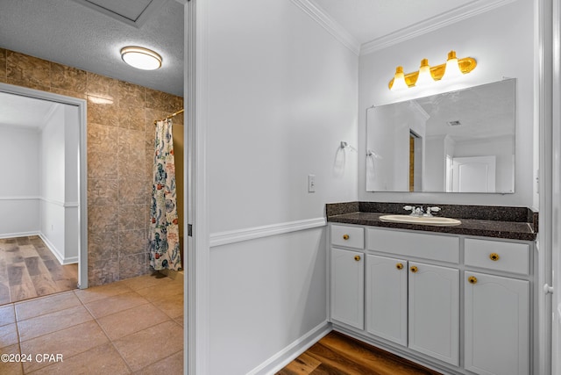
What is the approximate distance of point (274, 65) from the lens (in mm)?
1663

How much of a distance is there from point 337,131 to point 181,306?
7.08ft

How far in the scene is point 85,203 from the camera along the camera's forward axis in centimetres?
289

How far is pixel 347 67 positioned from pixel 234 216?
1735 millimetres

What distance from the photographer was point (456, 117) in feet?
6.61

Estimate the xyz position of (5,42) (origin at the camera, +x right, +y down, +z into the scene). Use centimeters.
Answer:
(-240, -126, 234)

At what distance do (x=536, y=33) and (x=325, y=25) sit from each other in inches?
51.7

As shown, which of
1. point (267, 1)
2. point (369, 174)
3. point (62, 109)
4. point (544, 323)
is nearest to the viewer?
point (544, 323)

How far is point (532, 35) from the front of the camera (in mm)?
1741

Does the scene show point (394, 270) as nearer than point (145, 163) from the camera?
Yes

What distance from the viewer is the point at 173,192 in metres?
3.22

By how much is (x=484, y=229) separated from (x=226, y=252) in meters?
1.39

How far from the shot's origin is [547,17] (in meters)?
1.08

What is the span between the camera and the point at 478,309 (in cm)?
146

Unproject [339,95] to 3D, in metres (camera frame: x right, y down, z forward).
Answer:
(0.50, -0.77, 2.25)

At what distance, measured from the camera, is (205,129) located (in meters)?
1.28

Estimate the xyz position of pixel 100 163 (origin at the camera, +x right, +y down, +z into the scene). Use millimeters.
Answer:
(-2038, -268, 3035)

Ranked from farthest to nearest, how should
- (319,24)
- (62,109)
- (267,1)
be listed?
(62,109), (319,24), (267,1)

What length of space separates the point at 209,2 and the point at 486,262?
6.40 feet

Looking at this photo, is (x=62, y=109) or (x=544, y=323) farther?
(x=62, y=109)

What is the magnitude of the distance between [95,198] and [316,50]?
9.14 ft

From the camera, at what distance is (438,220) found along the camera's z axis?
1.88 meters

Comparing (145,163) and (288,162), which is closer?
(288,162)
